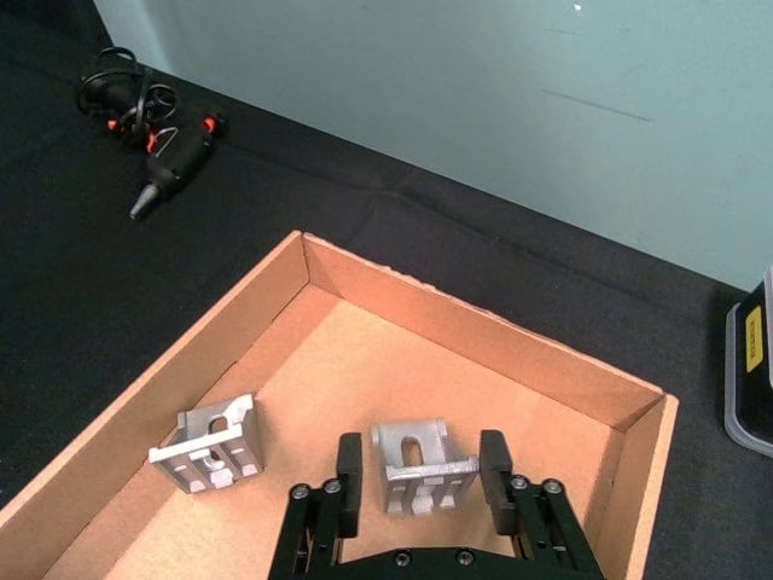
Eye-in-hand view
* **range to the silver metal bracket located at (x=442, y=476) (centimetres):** 17.7
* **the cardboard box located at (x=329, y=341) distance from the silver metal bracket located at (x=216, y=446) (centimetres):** 9.2
